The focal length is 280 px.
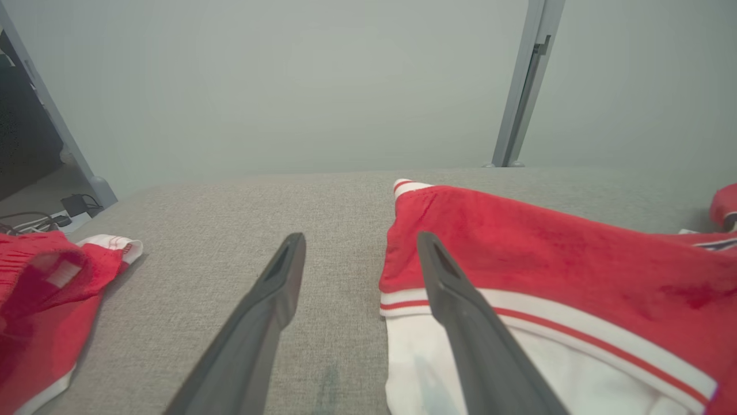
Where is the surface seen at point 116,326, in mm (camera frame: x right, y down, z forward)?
(-167, 70, 181)

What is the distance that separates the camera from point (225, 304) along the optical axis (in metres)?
0.191

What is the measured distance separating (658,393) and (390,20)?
23.37 inches

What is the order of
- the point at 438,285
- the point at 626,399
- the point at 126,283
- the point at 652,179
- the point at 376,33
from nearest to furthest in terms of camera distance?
1. the point at 438,285
2. the point at 626,399
3. the point at 126,283
4. the point at 652,179
5. the point at 376,33

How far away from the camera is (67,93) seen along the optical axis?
1.800 ft

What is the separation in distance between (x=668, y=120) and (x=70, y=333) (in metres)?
1.033

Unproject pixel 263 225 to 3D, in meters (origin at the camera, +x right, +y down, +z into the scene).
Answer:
(-0.098, 0.004, 0.266)

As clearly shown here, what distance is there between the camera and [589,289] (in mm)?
131

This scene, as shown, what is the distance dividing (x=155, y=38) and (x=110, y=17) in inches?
3.17

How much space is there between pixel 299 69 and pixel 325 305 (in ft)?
1.688

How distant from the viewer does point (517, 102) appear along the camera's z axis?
1.964 ft

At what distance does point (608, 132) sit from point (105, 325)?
0.906 meters

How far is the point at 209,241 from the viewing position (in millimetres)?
251

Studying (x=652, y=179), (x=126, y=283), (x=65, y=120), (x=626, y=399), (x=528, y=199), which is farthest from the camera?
(x=65, y=120)

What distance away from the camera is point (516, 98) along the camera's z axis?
0.594 metres

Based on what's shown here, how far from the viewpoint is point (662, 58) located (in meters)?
0.544

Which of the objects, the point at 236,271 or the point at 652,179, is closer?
the point at 236,271

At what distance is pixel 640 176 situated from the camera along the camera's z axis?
13.70 inches

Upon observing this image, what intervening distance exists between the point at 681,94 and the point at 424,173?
0.694 m

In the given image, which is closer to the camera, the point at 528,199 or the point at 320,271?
the point at 320,271

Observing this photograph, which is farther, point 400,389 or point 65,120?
point 65,120

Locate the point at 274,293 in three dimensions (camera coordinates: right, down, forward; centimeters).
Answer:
(-2.5, 1.9, 7.6)

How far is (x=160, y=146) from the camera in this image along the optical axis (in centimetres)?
62.3
